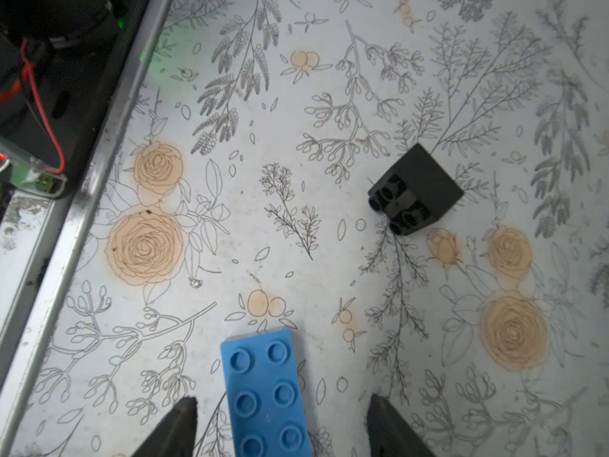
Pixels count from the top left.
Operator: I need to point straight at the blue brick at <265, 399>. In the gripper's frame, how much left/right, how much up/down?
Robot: Left: 0.8 cm, down: 2.1 cm
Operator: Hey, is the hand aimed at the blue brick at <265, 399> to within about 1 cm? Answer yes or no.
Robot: No
